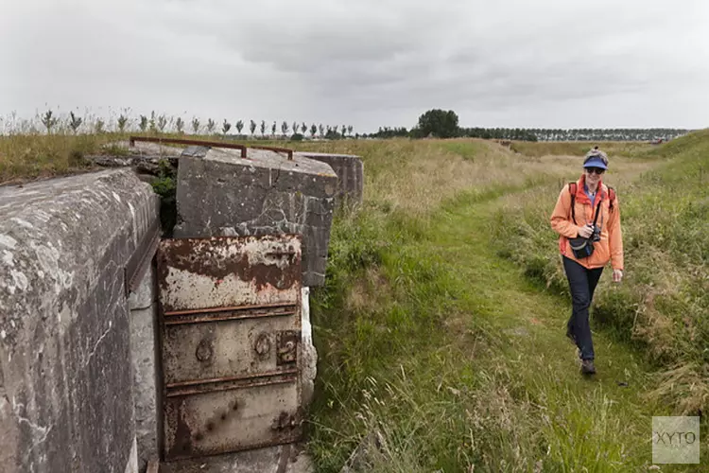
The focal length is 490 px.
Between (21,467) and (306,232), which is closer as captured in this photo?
(21,467)

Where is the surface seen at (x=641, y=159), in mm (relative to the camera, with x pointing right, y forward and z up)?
(17812, 30438, 4783)

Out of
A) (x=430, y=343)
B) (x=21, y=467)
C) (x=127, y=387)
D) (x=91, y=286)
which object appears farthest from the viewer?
(x=430, y=343)

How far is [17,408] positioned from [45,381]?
0.47 feet

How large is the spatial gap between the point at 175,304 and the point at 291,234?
0.95 m

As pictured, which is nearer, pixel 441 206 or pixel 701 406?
pixel 701 406

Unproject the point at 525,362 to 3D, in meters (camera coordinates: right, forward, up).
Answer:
(1.37, 3.94, -1.01)

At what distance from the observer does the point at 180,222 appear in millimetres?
3459

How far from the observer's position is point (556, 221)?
4.28 metres

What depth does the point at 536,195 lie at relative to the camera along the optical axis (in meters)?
11.0

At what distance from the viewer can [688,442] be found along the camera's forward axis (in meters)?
3.17

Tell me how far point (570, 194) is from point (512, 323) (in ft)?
5.22

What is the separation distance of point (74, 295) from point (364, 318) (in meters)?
3.60

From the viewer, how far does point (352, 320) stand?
491cm

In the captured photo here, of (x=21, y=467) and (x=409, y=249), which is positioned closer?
(x=21, y=467)

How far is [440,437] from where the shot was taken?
292 centimetres

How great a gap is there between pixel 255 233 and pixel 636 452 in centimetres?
289

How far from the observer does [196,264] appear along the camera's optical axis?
332 cm

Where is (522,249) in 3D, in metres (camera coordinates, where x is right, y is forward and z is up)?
(2.50, 7.31, -0.19)

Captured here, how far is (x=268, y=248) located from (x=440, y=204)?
24.3 ft

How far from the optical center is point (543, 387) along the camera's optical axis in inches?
141

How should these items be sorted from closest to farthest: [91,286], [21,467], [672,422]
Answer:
[21,467] < [91,286] < [672,422]

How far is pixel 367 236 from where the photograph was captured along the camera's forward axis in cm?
670
